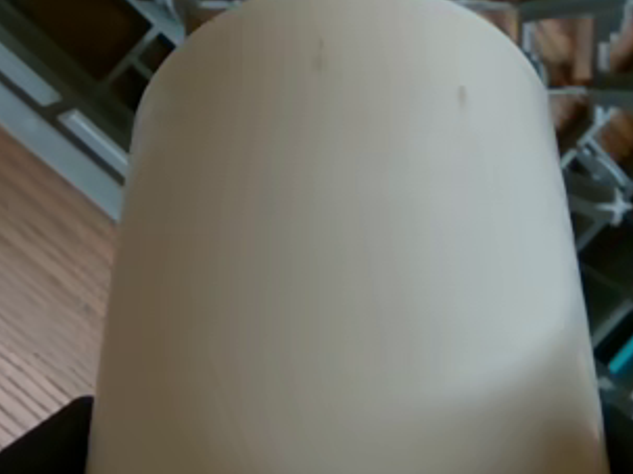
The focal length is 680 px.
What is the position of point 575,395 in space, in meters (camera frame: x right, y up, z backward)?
(0.030, -0.019, -0.079)

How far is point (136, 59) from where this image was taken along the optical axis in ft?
0.88

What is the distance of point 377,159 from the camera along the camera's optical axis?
0.263 ft

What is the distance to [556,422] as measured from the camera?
7.5cm

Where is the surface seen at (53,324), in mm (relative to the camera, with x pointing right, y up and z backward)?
(-116, -38, -308)

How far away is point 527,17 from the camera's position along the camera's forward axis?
0.28 metres

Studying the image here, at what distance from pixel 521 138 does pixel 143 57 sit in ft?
0.70

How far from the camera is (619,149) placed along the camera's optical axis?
32.0 centimetres

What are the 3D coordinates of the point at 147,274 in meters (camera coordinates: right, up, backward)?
(-0.020, -0.004, -0.083)

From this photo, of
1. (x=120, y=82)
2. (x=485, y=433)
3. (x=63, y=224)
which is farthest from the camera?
(x=63, y=224)

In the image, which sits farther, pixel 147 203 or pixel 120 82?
pixel 120 82

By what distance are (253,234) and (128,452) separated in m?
0.03

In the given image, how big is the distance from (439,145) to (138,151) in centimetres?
4.3

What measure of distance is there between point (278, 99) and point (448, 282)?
3.1cm

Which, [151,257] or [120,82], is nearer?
[151,257]

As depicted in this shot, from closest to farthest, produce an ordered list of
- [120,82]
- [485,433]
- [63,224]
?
[485,433]
[120,82]
[63,224]

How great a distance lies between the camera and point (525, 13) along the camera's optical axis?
281 millimetres

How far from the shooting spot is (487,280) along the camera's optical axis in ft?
0.25

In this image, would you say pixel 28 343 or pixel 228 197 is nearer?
pixel 228 197

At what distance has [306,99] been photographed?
0.08 m

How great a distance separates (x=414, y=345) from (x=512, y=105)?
41mm

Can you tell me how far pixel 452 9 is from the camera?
9.5 cm
